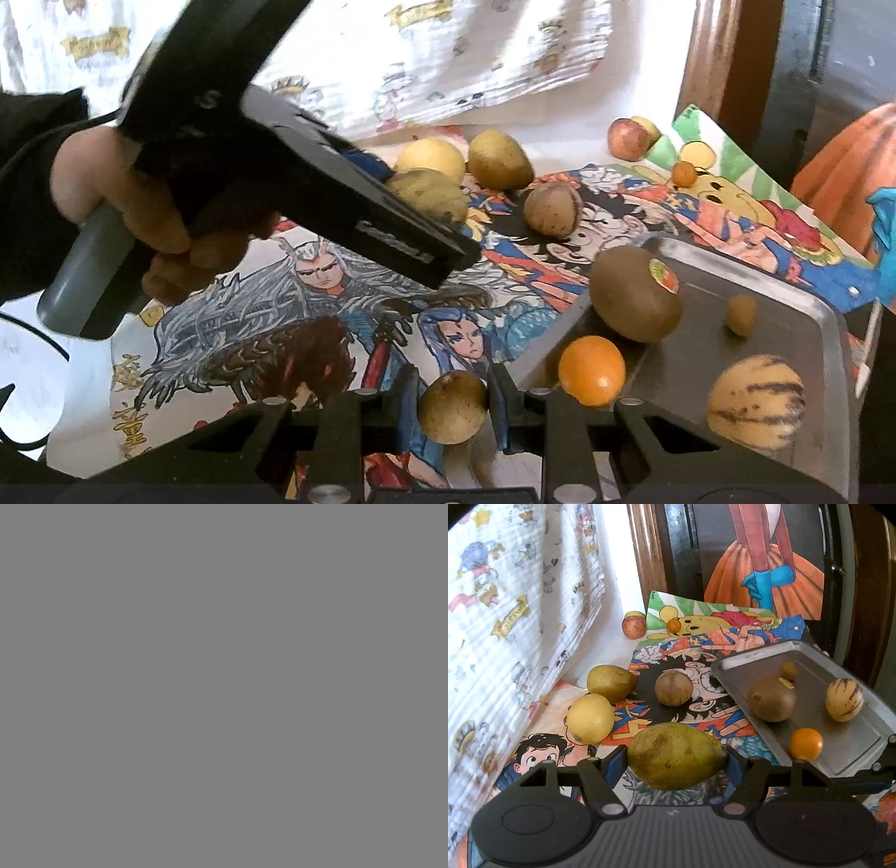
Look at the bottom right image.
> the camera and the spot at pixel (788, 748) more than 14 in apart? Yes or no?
No
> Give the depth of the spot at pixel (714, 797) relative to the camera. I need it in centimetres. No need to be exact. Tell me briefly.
In this image, the depth of the spot at pixel (714, 797) is roughly 16 cm.
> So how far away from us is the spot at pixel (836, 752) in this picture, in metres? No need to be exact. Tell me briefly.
The spot at pixel (836, 752) lies at roughly 0.17 m from the camera.
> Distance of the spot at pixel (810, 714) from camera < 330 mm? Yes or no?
Yes
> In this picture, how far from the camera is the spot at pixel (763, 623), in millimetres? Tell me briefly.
In this image, the depth of the spot at pixel (763, 623) is roughly 386 mm.
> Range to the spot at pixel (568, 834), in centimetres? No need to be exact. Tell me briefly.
The estimated depth of the spot at pixel (568, 834) from the camera is 4 cm.
